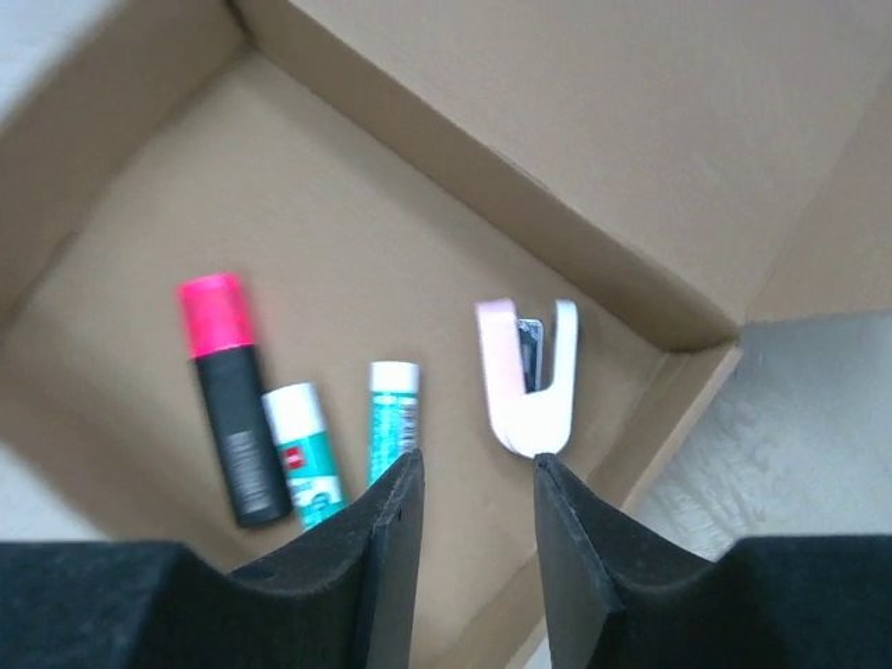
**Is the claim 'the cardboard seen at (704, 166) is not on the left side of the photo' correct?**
yes

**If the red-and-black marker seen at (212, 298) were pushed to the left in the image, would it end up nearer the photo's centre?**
no

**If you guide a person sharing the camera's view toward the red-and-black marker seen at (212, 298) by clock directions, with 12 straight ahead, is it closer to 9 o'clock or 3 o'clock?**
9 o'clock

